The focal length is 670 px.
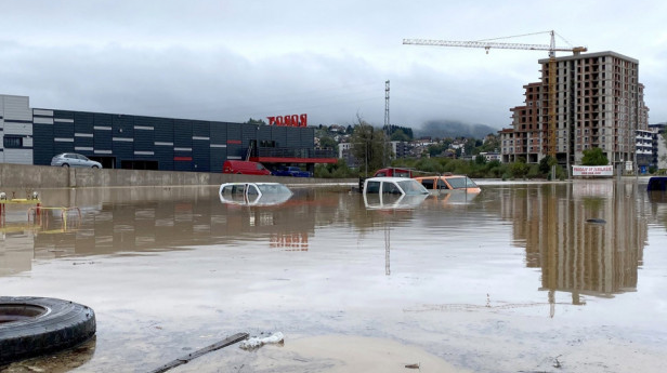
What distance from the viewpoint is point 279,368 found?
512 cm

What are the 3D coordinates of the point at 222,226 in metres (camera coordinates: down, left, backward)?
(1.05, 2.91, -17.68)

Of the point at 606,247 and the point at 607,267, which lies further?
the point at 606,247

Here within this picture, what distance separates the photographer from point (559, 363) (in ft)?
16.8

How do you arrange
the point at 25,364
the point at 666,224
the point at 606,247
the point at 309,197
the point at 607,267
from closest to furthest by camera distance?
the point at 25,364 → the point at 607,267 → the point at 606,247 → the point at 666,224 → the point at 309,197

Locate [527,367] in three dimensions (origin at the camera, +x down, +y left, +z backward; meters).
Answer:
(1.37, -1.47, -5.04)

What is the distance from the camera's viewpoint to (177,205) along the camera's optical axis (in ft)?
93.3

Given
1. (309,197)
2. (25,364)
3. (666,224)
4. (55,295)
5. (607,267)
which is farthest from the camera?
(309,197)

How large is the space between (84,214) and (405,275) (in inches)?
633

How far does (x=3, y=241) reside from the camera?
13964 millimetres

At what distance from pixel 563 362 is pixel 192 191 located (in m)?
44.4

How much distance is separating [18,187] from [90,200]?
18.0 meters

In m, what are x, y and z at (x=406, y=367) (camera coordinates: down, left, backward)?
(1.38, -0.56, -5.10)

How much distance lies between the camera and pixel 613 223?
18118 millimetres

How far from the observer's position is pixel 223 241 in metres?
13.9

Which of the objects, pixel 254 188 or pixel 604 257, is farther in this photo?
pixel 254 188

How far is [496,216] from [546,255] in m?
9.68

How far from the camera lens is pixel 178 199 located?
1378 inches

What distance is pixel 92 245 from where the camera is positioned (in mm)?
13180

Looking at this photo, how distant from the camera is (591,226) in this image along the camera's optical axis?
17.0 metres

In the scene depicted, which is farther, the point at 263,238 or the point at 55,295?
the point at 263,238

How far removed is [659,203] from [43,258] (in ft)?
84.8

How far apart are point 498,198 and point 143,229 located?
866 inches
